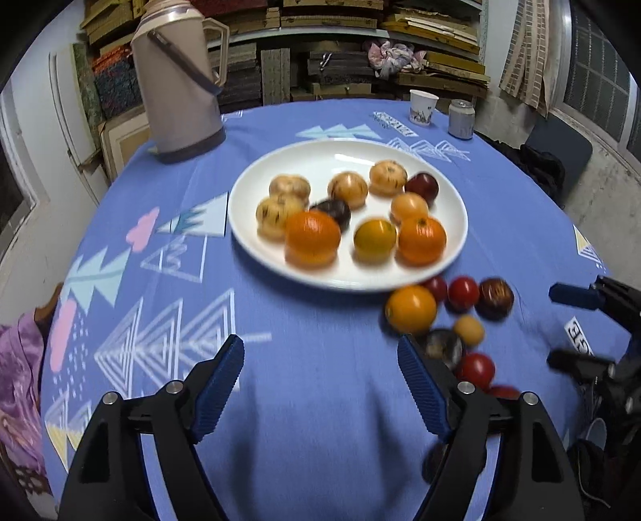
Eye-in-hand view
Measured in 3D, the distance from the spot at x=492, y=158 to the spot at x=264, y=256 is 52.7 cm.
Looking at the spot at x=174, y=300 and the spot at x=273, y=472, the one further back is the spot at x=174, y=300.
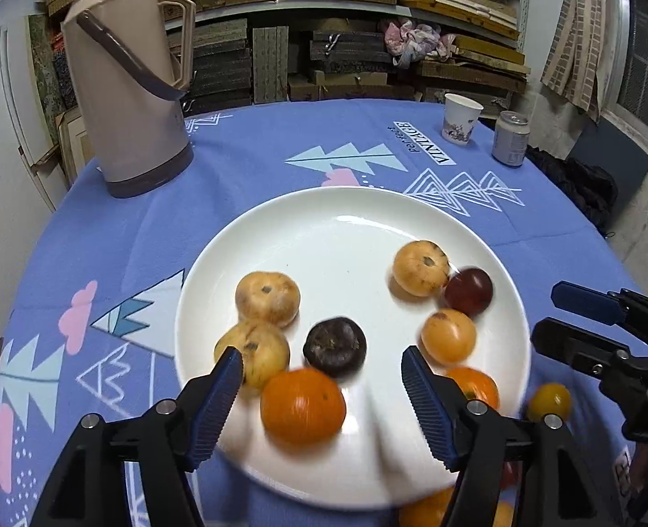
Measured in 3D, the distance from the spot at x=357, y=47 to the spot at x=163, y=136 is 114.7 cm.
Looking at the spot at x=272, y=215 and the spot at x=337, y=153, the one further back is the spot at x=337, y=153.
